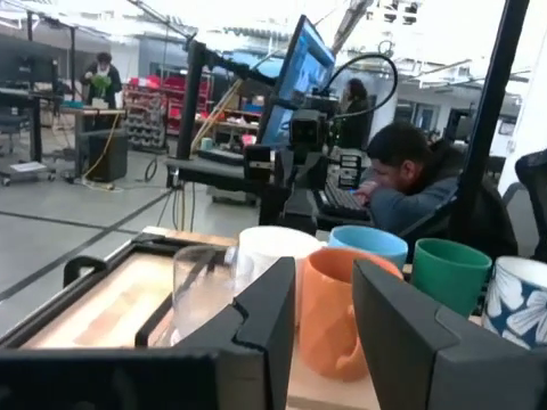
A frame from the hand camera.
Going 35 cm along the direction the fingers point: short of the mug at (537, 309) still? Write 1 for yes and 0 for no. 0
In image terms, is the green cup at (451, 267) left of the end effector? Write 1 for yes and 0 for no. 0
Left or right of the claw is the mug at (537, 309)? right
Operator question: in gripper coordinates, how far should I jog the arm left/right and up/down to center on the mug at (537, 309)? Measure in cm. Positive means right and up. (21.0, -14.2)
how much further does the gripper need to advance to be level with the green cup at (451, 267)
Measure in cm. 22.9
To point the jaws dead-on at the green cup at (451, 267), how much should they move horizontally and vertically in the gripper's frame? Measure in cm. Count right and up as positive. (14.8, -12.5)
